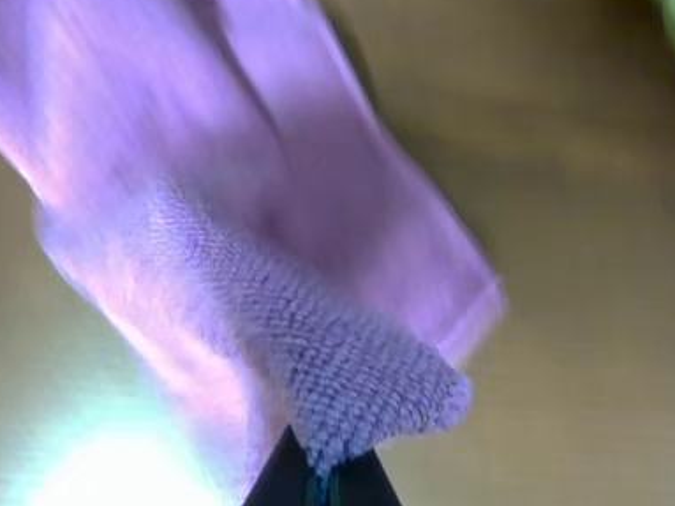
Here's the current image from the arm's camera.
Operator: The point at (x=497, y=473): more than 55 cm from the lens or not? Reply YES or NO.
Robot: NO
